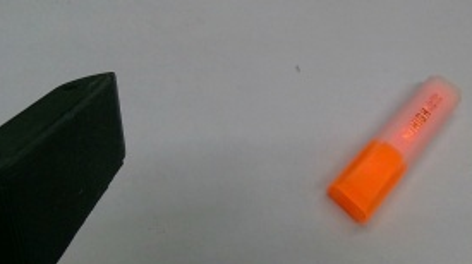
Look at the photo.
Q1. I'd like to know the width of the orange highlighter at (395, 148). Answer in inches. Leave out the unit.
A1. 0.9

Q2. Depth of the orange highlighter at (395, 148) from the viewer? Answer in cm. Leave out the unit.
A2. 20.2

